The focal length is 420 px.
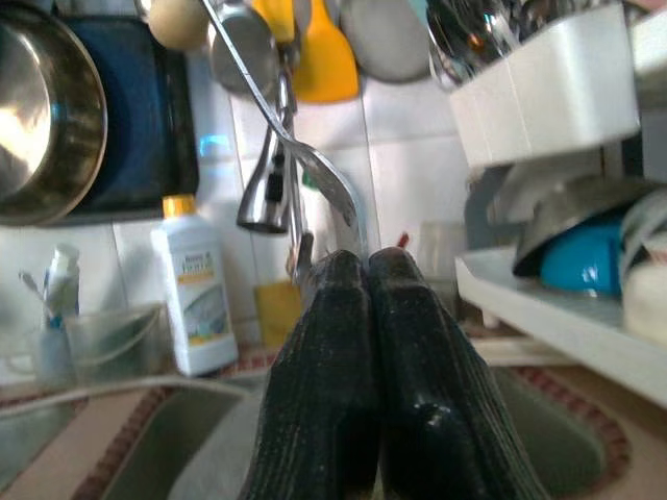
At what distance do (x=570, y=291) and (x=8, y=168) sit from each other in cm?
67.2

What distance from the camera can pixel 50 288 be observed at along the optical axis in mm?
508

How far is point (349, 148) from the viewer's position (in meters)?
0.62

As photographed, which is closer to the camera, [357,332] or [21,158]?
[357,332]

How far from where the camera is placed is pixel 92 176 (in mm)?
516

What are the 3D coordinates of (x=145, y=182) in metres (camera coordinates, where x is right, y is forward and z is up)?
(-0.244, 0.545, 0.080)

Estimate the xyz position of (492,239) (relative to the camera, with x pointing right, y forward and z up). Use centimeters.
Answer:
(22.5, 59.3, 0.8)

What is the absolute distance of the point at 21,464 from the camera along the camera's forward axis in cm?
37.3

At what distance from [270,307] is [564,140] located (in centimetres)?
41.0

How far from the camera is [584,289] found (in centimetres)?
47.7

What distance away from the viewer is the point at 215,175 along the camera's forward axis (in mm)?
598

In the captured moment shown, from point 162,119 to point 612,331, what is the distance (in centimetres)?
53.1

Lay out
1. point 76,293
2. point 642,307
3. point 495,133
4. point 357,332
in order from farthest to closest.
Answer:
point 76,293, point 495,133, point 642,307, point 357,332

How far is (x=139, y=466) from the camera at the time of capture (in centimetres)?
39.7

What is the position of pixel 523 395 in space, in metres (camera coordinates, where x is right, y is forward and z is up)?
(0.187, 0.410, -0.148)

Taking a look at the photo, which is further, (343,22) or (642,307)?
(343,22)

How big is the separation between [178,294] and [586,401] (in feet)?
1.43

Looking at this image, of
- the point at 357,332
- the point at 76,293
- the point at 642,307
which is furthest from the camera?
the point at 76,293

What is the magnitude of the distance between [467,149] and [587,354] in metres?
0.27

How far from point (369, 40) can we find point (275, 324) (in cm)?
42.2

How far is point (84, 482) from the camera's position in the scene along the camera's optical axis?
33.0cm

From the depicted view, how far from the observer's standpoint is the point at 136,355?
0.50 m

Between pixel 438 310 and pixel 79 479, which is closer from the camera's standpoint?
pixel 438 310
